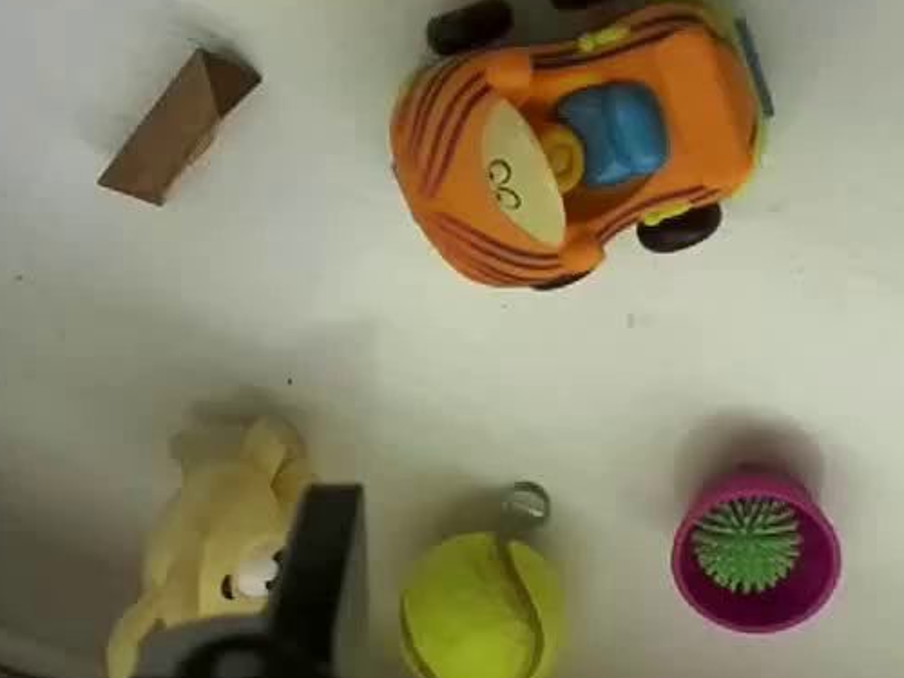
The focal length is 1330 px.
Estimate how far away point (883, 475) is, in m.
0.491
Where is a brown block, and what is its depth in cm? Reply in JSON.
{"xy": [182, 125], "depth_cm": 46.5}
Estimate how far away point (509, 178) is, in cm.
39.8
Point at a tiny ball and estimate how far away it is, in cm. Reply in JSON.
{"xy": [747, 544], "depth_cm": 49.1}
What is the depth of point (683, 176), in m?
0.404
